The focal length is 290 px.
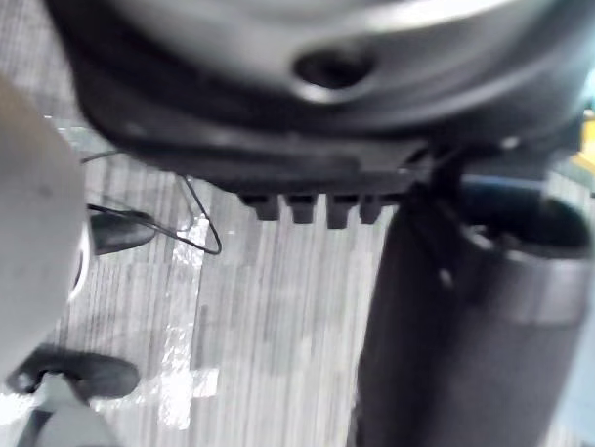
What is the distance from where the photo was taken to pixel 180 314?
25.17 inches

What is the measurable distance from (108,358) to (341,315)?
0.57 m

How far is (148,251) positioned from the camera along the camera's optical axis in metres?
0.61

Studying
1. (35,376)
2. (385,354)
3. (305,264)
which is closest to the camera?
(385,354)

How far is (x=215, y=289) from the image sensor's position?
2.195 ft

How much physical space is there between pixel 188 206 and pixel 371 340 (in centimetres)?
61.3

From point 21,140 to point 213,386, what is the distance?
2.270 ft

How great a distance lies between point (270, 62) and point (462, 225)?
0.04 meters

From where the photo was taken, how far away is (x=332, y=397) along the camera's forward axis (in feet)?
2.85

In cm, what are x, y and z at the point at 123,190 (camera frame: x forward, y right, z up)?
(56.6, -32.1, 6.1)

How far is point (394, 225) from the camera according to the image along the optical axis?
62 mm

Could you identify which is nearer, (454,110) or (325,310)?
(454,110)

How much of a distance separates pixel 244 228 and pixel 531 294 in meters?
0.67

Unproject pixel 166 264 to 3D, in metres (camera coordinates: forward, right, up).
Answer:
(0.624, -0.272, -0.086)

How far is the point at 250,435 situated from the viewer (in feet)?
2.40

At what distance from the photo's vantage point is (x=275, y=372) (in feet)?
2.48

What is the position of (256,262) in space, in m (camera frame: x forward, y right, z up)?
(0.709, -0.098, -0.095)

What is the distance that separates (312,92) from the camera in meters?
0.04

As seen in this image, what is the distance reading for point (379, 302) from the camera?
0.06 metres

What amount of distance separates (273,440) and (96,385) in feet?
1.56

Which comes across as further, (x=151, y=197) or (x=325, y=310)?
(x=325, y=310)

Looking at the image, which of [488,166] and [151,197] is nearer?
[488,166]

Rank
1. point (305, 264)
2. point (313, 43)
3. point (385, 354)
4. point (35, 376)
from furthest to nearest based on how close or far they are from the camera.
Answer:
point (305, 264) → point (35, 376) → point (385, 354) → point (313, 43)
